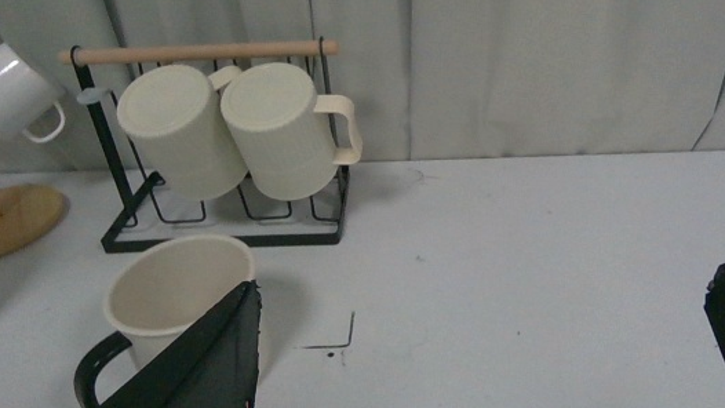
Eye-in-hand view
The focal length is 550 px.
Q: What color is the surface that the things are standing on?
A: White
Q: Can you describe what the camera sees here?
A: A black wire rack with a wooden bar holds two pale mugs, and another mug with a black handle stands in front of it. Part of a white cup and a rounded wooden object show at the left edge, with a greyish curtain or panel behind. Dark gripper fingers reach in from the bottom and the right edge.
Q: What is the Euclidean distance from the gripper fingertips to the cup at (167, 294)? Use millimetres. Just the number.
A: 361
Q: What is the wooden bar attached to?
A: The top of the black rack
